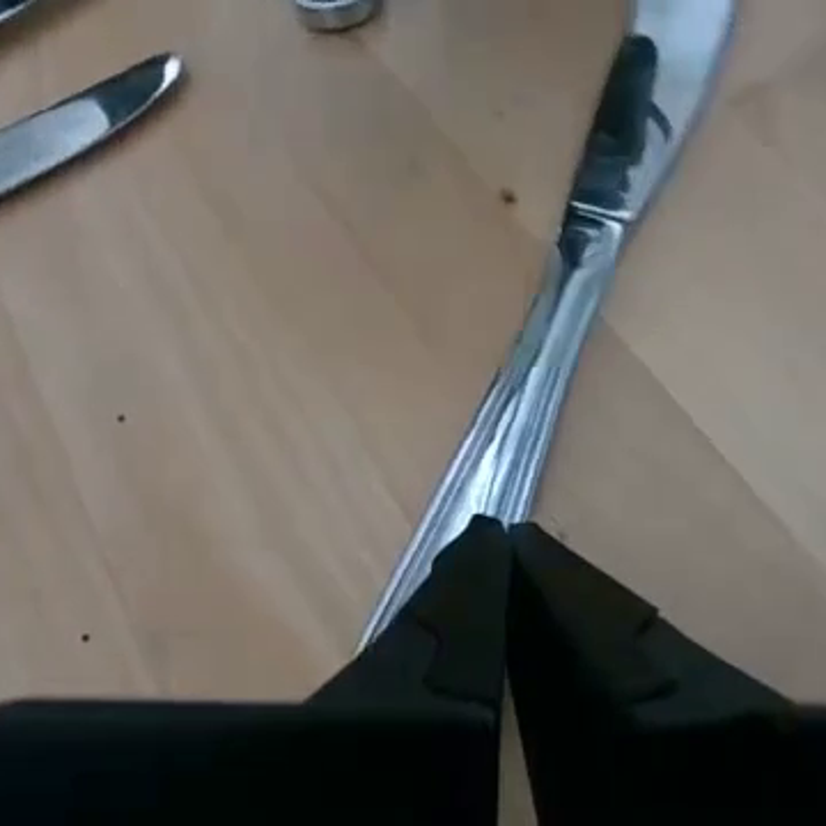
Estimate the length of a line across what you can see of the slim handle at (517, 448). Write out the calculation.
Real size ≈ 1.2 cm
Edge pixels: (472, 426), (544, 462)
Size in the image = √((544 - 472)² + (462 - 426)²) = 80 px
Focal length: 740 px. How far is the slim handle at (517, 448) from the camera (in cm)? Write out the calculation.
Distance from the camera = focal length · real size / size in the image = 740 · 1.2 / 80 = 11.1 cm
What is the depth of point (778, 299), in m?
0.112
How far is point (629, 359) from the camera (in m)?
0.112
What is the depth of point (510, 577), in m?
0.086
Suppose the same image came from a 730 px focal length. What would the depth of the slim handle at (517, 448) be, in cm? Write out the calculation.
Distance from the camera = focal length · real size / size in the image = 730 · 1.2 / 80 = 10.9 cm
